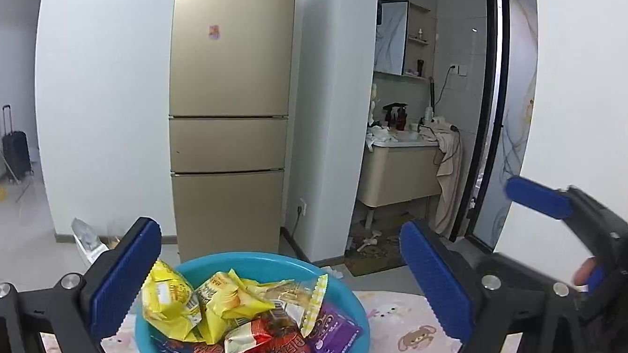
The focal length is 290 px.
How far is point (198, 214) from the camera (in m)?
1.266
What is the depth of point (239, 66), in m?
1.168
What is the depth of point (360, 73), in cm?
144.7
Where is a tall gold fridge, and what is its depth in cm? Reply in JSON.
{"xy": [230, 64], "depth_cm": 115.4}
